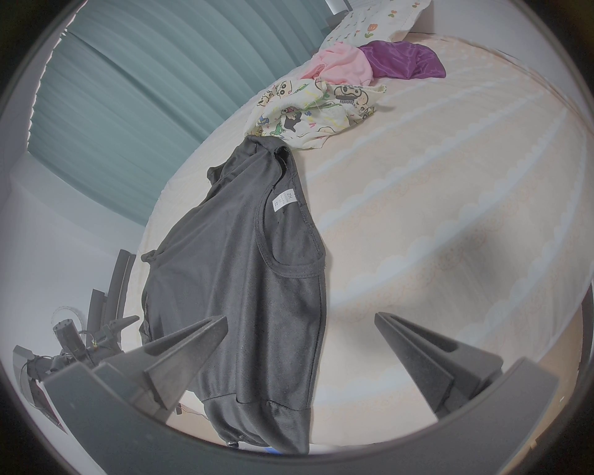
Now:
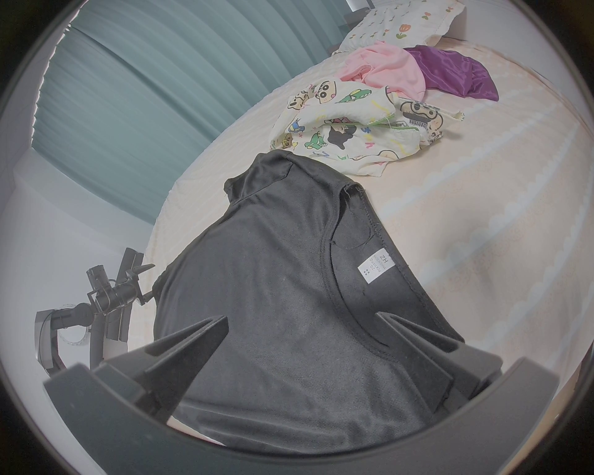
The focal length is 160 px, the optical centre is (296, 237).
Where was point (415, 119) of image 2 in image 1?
[345, 99]
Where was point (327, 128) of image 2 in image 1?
[283, 117]
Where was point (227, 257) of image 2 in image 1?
[206, 226]
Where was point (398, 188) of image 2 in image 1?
[332, 153]
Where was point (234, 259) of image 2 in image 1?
[211, 226]
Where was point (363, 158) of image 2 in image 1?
[305, 135]
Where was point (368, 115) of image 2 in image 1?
[302, 101]
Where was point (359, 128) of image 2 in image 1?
[303, 113]
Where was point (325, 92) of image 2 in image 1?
[283, 90]
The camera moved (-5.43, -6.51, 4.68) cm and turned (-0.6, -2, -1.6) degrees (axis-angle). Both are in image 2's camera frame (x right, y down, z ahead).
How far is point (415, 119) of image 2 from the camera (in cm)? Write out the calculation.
Same point in image 1: (345, 99)
Lens distortion: too large to triangulate
Depth by eye ≈ 13.0 cm
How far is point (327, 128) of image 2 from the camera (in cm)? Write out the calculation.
Same point in image 1: (283, 117)
Lens distortion: too large to triangulate
Depth by eye ≈ 20.8 cm
